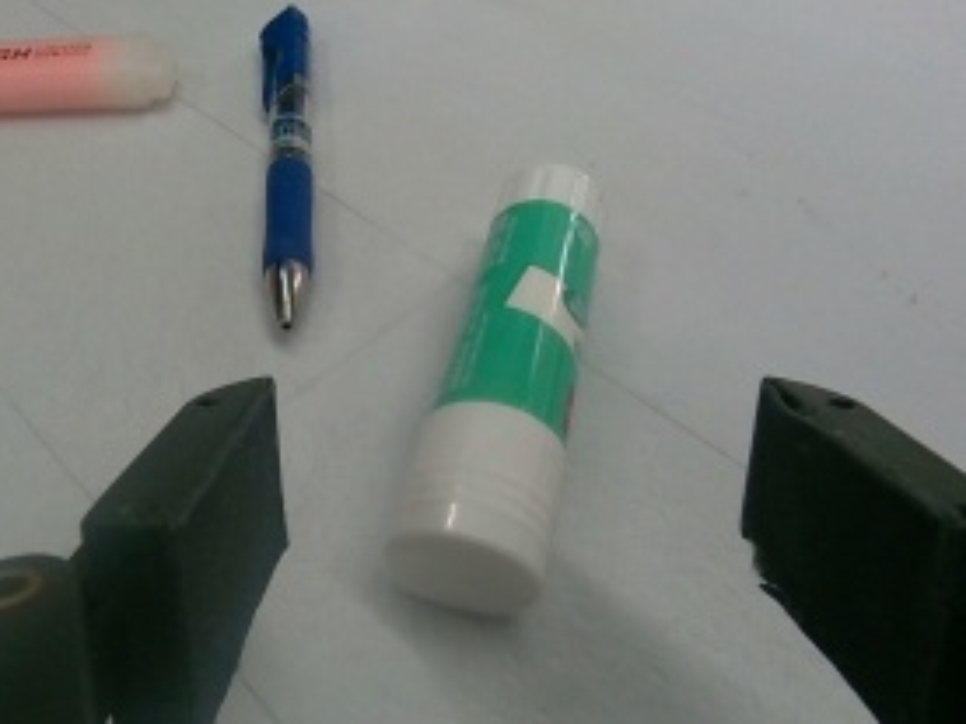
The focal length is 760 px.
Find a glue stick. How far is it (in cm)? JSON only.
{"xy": [477, 512], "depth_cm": 11.3}
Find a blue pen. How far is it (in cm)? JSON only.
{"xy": [285, 33], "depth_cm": 23.7}
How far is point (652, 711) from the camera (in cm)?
11.9
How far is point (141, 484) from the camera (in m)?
0.072
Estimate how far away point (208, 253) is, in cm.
18.6
